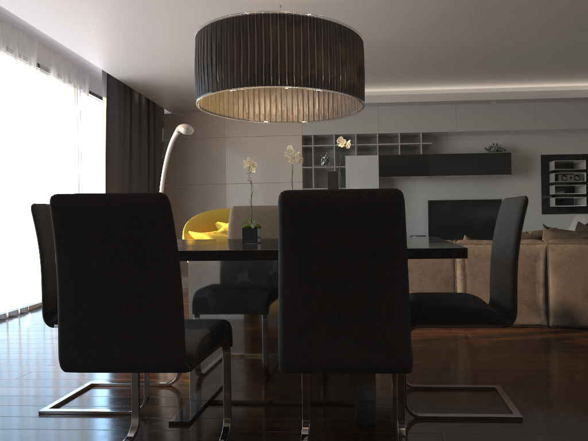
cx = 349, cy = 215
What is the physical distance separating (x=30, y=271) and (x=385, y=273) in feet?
15.5

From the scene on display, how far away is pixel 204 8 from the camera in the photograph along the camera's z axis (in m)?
3.90

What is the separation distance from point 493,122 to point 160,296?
21.6ft

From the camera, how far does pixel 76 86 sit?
5.82 metres

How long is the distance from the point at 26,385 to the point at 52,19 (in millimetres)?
2911

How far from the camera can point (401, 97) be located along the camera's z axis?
7201mm

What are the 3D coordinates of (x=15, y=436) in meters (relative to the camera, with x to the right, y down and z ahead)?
(-1.37, 0.91, 2.07)

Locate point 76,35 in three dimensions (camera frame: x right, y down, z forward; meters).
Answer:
(-2.39, -1.58, 4.43)

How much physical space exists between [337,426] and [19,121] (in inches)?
176

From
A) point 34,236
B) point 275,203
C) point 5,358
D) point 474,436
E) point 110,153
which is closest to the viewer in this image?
point 474,436

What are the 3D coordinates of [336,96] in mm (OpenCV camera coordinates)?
(-56, -531, 2248)

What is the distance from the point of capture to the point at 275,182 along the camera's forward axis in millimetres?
7514

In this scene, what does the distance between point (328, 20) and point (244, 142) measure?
561 cm

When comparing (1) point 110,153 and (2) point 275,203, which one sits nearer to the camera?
(1) point 110,153

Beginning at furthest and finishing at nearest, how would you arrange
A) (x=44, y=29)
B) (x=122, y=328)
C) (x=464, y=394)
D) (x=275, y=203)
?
(x=275, y=203) → (x=44, y=29) → (x=464, y=394) → (x=122, y=328)

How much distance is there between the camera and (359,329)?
152 centimetres

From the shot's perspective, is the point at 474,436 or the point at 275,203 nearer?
the point at 474,436

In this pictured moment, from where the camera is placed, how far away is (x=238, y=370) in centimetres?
241

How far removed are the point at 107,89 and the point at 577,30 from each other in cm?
511

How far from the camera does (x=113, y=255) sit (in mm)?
1536

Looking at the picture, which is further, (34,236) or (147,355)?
(34,236)

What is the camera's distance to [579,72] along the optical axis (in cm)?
646

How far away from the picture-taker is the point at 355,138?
25.6ft
